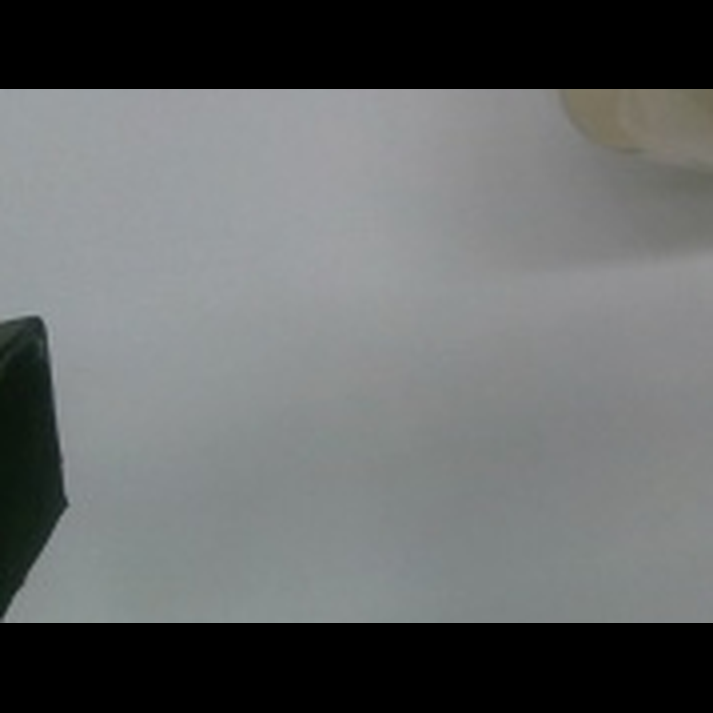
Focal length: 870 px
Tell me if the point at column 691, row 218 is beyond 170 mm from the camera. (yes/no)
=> yes
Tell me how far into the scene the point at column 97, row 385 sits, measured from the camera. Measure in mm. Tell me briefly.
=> About 336 mm.
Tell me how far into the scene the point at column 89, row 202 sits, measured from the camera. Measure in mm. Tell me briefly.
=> Depth: 321 mm.
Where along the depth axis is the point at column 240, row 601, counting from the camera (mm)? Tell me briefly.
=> That's 360 mm.
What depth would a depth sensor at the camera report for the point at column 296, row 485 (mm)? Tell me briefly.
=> It's about 351 mm away.
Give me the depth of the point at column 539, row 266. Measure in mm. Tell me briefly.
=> Approximately 340 mm.
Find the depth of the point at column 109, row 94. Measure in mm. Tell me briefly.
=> I'd say 314 mm.
